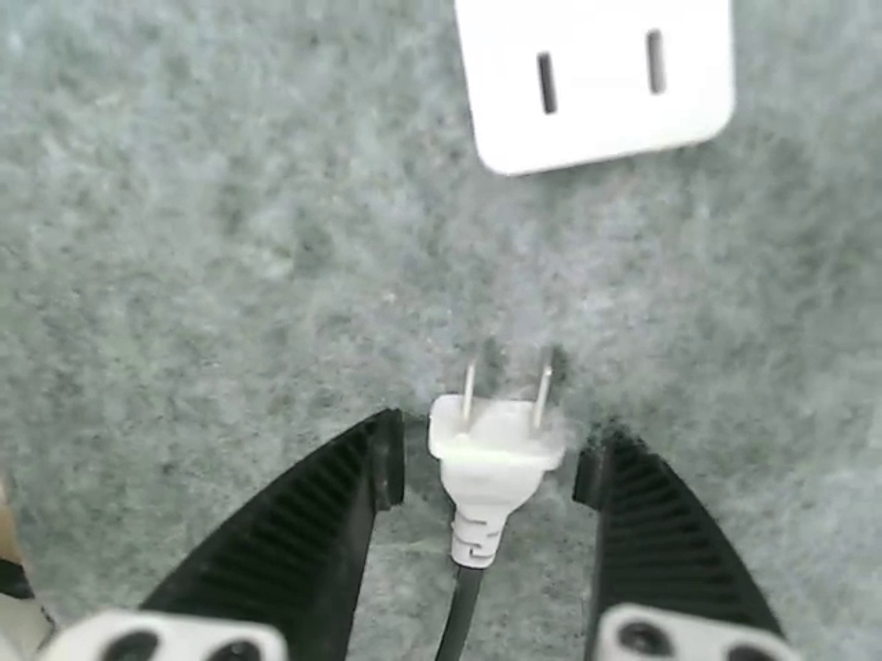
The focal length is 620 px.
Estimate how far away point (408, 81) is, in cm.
10.9
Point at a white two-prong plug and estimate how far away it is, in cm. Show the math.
Position in the image: (495, 438)
Edge pixels: (442, 473), (563, 448)
Size in pixels = sqrt((563 - 442)**2 + (473 - 448)**2) = 124 px
Real size ~ 2.5 cm
Depth = focal length * real size / size in pixels = 620 * 2.5 / 124 = 12.5 cm
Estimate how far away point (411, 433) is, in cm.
13.9
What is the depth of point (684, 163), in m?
0.116
